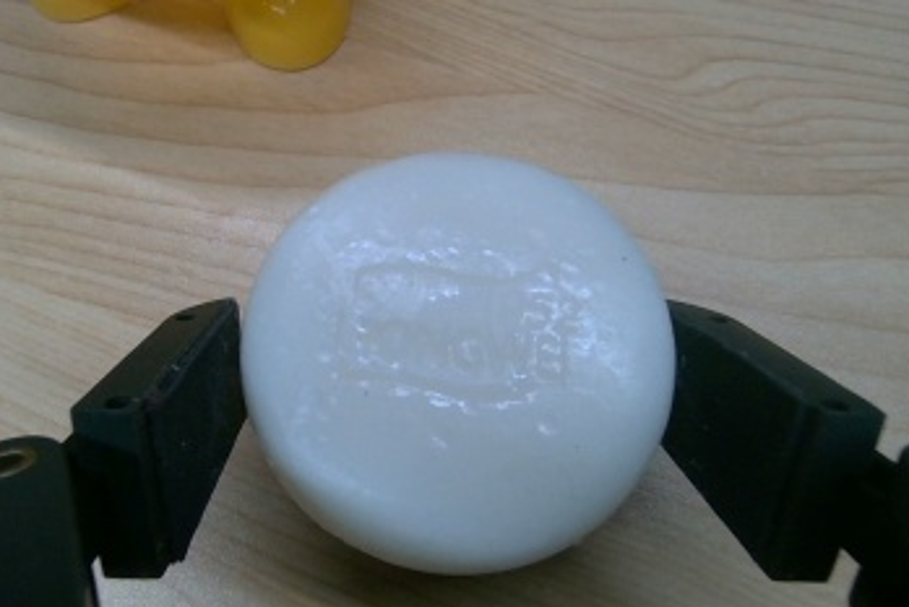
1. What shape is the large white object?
Round, like a thick disc
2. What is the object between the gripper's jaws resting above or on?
A wooden surface
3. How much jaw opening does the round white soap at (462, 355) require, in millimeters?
58 millimeters.
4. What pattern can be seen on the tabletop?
It has a light wood grain with wavy lines.
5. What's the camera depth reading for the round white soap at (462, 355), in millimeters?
73 millimeters.
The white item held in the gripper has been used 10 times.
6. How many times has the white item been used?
10 times
